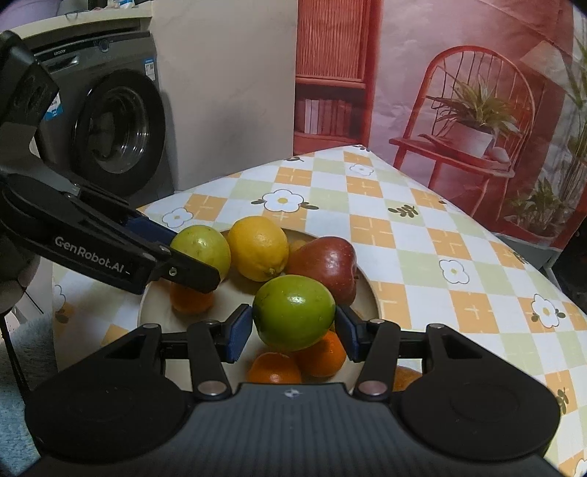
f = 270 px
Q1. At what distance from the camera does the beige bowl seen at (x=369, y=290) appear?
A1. 22.0cm.

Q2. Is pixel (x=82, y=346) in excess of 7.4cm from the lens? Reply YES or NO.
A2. YES.

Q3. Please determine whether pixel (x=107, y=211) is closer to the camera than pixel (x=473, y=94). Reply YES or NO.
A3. YES.

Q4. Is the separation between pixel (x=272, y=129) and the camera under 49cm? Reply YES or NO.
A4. NO.

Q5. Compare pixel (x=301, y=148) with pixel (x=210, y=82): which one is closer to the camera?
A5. Pixel (x=301, y=148).

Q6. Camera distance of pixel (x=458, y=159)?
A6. 67.8cm.

